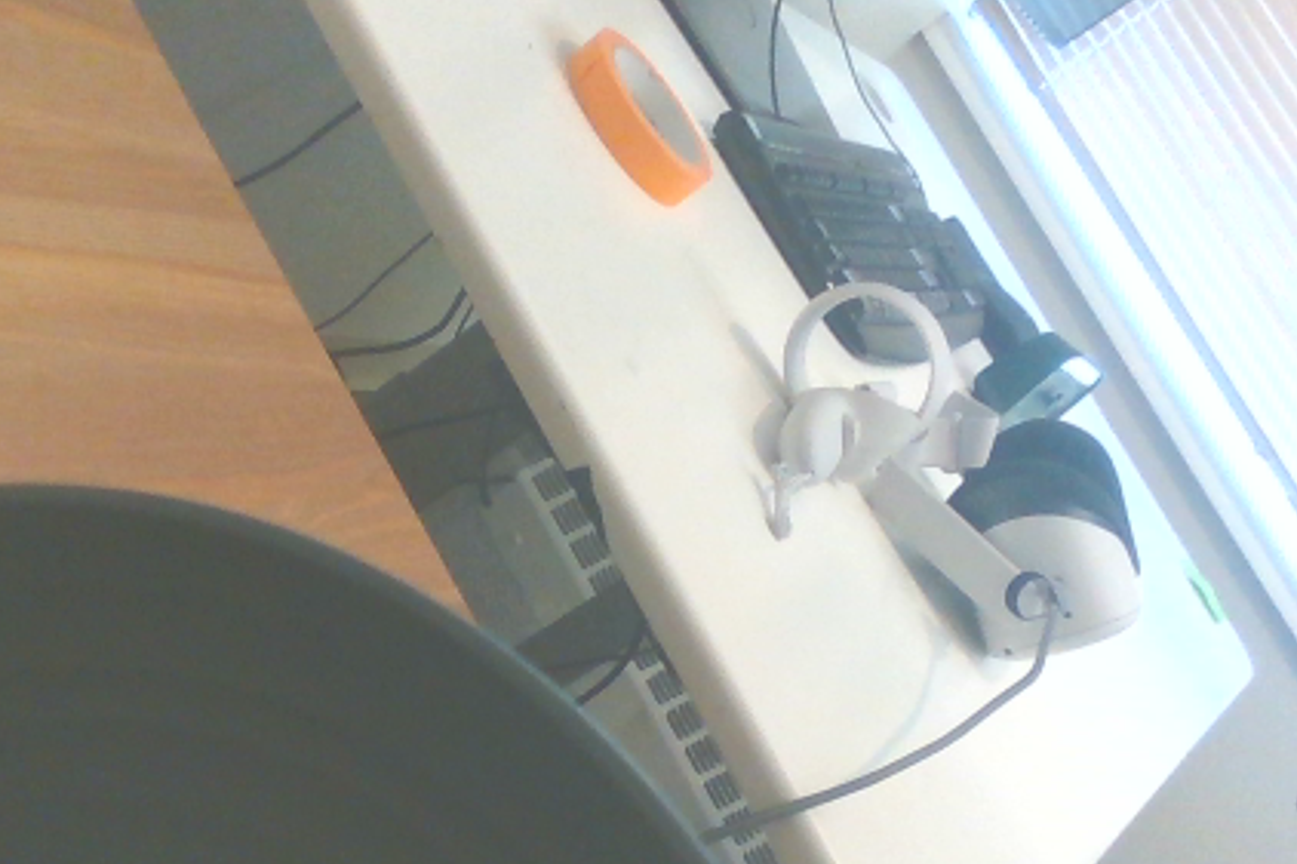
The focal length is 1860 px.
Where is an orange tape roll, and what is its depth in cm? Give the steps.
Pixel: (640, 121)
Endpoints: (581, 47), (695, 189)
Span in pixels = sqrt((695 - 581)**2 + (189 - 47)**2) = 182 px
Actual span ~ 10.3 cm
Depth = focal length * actual span / span in pixels = 1860 * 10.3 / 182 = 105.3 cm
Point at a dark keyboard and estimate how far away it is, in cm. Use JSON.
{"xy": [837, 204], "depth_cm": 136.9}
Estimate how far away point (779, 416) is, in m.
1.063
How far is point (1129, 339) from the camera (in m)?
2.394
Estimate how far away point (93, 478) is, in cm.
52.8
